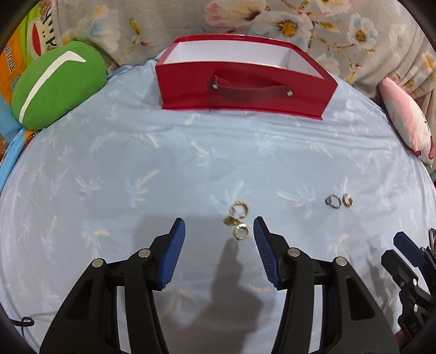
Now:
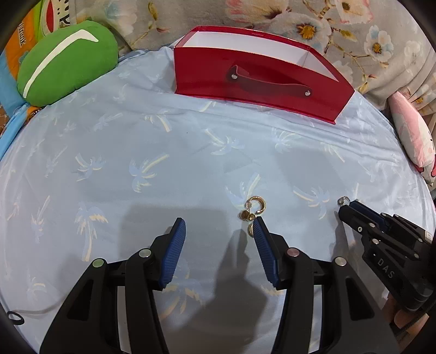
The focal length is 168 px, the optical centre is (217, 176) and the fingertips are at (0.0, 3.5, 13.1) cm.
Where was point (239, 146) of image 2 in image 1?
[224, 155]
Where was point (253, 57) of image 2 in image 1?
[232, 66]
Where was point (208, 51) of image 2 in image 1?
[187, 65]
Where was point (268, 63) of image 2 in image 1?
[247, 69]
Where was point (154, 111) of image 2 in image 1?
[143, 129]
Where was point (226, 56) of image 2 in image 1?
[206, 68]
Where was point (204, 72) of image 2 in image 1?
[187, 85]
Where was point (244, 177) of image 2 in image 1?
[229, 184]
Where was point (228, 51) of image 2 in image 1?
[207, 62]
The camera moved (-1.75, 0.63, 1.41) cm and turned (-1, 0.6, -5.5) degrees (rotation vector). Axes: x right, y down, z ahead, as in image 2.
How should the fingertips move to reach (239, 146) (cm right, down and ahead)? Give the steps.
Match in image 1: (224, 155)
Lens distortion: small
With the camera's turn undone = (224, 155) rotated by (1, -0.6, 5.5) degrees = (224, 153)
Parallax in x = 224 - 239 = -15 px
Pixels from centre = 224 - 217 = 7 px
Depth = (focal length × move right - pixels from centre × move ahead) / parallax = (168 × (-1.75) - 7 × 1.41) / (-15) = (-294 - 9.87) / (-15) = -303.87 / (-15) = 20.3 cm
Right of the camera = (x - centre x) × depth / focal length = (239 - 217) × 20.3 / 168 = 2.7 cm
Down from the camera = (y - centre y) × depth / focal length = (146 - 176) × 20.3 / 168 = -3.6 cm
Offset = (right, down, depth) - fingertips = (2.7, -3.6, 20.3) - (0.0, 3.5, 13.1) = (2.7, -7.1, 7.2) cm
Between the fingers? no
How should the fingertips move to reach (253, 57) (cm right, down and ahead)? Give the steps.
Match in image 1: (232, 66)
Lens distortion: too large to triangulate
Estimated depth ≈ 19.6 cm
Right of the camera ≈ 5.1 cm
Down from the camera ≈ -17.3 cm
Offset = (right, down, depth) - fingertips = (5.1, -17.3, 19.6) - (0.0, 3.5, 13.1) = (5.1, -20.8, 6.5) cm
Between the fingers? no
